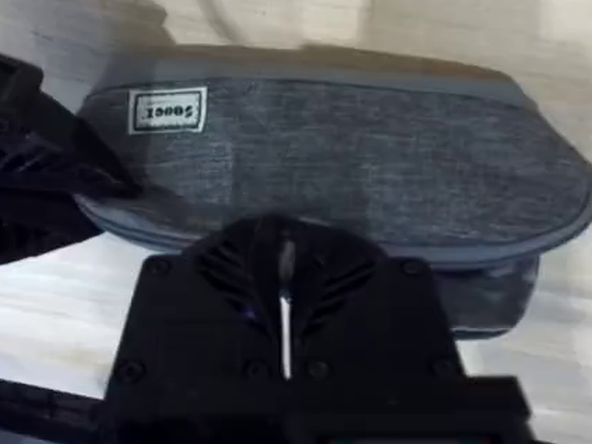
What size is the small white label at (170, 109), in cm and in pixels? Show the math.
Real size ≈ 3.6 cm
Edge pixels: (128, 111), (205, 109)
Size in the image = √((205 - 128)² + (111 - 109)²) = 77 px
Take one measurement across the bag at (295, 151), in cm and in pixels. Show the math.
Real size ≈ 21.7 cm
Edge pixels: (94, 93), (577, 233)
Size in the image = √((577 - 94)² + (233 - 93)²) = 503 px
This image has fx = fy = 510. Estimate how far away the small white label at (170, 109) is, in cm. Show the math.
Depth = focal length × real size / size in the image = 510 × 3.6 / 77 = 23.8 cm
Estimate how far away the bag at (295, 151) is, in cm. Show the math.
Depth = focal length × real size / size in the image = 510 × 21.7 / 503 = 22.0 cm
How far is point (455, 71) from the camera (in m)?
0.244
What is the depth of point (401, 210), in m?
0.208
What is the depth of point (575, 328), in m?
0.328
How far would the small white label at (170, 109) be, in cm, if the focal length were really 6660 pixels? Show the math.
Depth = focal length × real size / size in the image = 6660 × 3.6 / 77 = 311.4 cm
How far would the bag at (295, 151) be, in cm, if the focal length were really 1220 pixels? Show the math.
Depth = focal length × real size / size in the image = 1220 × 21.7 / 503 = 52.6 cm
